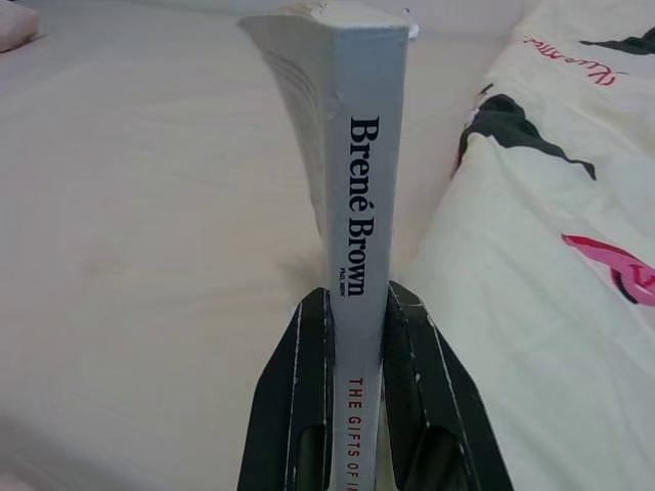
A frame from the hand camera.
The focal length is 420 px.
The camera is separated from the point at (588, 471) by 0.157 m.
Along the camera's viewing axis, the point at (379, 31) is 0.062 m out.
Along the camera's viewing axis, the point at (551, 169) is 0.320 m out.
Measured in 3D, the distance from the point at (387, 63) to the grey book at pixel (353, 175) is 0.019 m.
